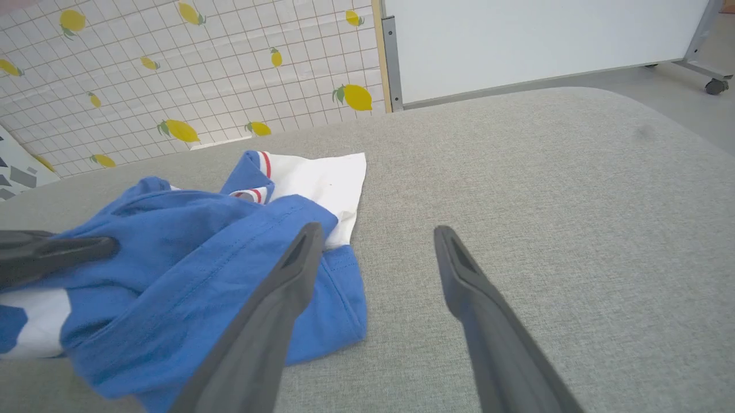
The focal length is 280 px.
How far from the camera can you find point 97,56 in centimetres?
68.5

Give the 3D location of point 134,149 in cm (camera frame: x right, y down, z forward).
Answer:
(-73.4, -18.2, 87.1)

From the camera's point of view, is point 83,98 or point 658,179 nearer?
point 658,179

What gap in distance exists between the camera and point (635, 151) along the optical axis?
0.843 ft

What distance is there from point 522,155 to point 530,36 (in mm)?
821

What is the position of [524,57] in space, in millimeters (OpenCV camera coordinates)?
(508, -480, 885)

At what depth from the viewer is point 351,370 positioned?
0.158 meters

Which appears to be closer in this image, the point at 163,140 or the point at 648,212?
the point at 648,212

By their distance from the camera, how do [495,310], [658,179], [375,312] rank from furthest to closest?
[658,179] → [375,312] → [495,310]

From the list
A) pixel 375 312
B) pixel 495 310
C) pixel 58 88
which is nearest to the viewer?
pixel 495 310

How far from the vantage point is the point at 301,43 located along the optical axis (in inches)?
27.32

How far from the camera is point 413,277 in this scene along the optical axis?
0.195m

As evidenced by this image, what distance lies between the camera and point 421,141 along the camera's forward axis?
1.045 feet

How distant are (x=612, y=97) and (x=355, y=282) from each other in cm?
39.4

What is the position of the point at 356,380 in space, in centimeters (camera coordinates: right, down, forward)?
(-0.5, 9.6, 15.3)

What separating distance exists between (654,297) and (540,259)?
0.065 metres

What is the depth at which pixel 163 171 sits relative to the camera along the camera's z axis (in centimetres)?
36.1

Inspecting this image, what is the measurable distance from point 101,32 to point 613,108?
103.9 centimetres

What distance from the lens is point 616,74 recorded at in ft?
3.091

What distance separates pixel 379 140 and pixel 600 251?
0.231 m

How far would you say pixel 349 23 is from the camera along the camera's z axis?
669mm

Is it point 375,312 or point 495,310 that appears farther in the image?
point 375,312

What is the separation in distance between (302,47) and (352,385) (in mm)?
755
